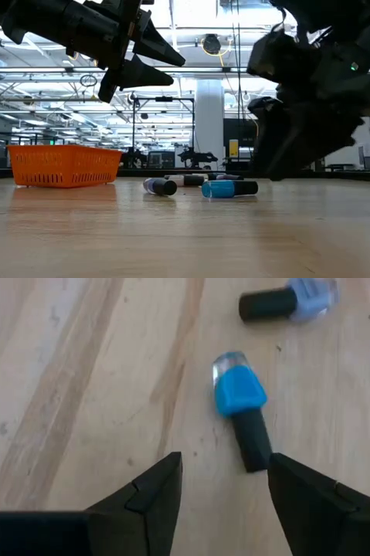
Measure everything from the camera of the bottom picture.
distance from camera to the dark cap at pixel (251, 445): 4.8 inches
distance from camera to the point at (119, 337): 5.6 inches
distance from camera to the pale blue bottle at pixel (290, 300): 5.6 inches
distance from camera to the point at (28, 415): 5.0 inches
